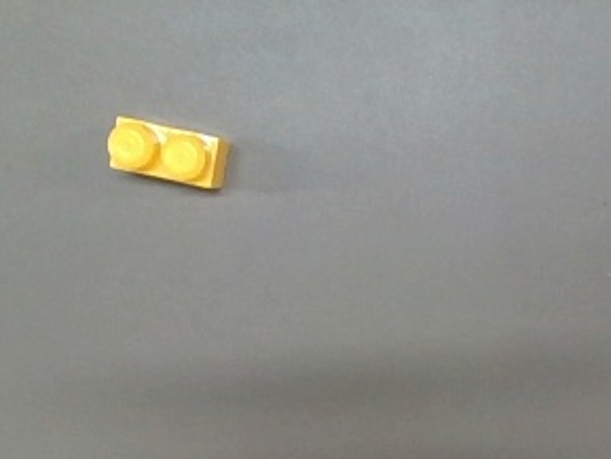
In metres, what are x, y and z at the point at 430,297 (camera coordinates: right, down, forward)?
(0.083, 0.045, 0.541)

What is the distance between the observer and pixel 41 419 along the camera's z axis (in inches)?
22.39

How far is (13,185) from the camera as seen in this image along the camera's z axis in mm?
561

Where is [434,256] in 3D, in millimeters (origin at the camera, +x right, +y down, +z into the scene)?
(86, 18, 539)

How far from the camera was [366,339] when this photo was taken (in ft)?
1.791

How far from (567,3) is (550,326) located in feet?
0.678

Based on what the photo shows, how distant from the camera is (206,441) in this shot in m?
0.559

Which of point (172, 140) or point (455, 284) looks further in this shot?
point (455, 284)

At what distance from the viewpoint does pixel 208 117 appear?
0.548 metres

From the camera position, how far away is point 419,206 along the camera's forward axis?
0.539 m

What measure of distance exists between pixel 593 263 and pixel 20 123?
0.383 m

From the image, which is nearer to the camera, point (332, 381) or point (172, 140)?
point (172, 140)

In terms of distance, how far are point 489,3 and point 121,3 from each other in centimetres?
23.1

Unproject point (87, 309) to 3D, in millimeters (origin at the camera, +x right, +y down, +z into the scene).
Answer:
(-144, 55, 561)

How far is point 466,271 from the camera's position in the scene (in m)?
0.538

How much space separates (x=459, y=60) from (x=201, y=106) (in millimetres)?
167

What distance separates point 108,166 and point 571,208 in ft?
0.993

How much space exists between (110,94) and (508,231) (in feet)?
0.888

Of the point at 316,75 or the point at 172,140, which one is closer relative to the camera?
the point at 172,140

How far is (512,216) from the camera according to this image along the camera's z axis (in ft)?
1.749

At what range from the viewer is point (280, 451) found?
1.821 ft
